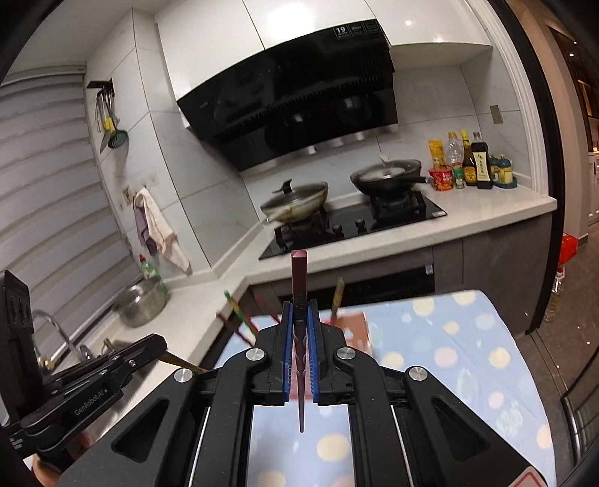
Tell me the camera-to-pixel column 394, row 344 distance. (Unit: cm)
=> 42.2
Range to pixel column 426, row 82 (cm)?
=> 85.6
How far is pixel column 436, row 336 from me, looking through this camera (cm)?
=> 38.9
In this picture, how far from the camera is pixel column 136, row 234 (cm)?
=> 89.2
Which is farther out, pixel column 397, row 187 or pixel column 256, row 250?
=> pixel column 256, row 250
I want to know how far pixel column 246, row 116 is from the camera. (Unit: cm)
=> 85.1
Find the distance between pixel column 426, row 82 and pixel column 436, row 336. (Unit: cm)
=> 123.3
